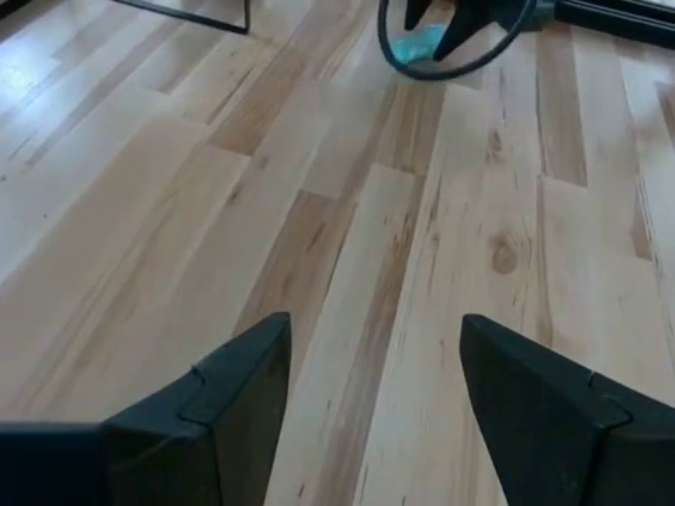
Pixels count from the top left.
For this image, determine the depth of the surface at 639,145. A rough figure will do.
42 cm
Let me know the depth of the surface at 121,130. A rough figure will do.
35 cm
What distance separates the surface at 27,191 from the camera? A rough figure will do.
30 cm
Find the distance between the surface at 640,274 and the camera. A rough figure will do.
32 cm
Who's closer to the camera, the surface at 540,41 or the surface at 640,447?
the surface at 640,447
How far is the surface at 404,325 from me, looking through this camera? A rough figure will do.
28 cm
Estimate the distance that separates the surface at 121,130 and the surface at 27,191. A rough figure will do.
8 cm
